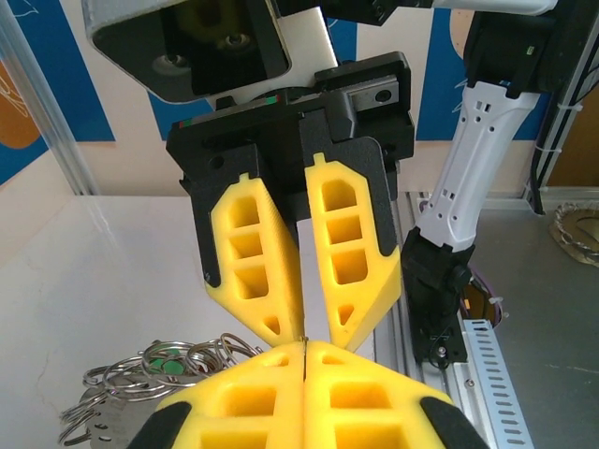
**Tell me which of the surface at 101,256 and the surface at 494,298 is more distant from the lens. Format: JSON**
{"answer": "surface at 101,256"}

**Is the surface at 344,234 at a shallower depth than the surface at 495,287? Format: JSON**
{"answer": true}

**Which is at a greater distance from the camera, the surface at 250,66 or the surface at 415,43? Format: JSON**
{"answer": "surface at 415,43"}

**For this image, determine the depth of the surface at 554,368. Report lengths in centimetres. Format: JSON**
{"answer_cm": 48.5}

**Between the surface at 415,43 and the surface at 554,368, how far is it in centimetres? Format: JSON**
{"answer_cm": 53.4}

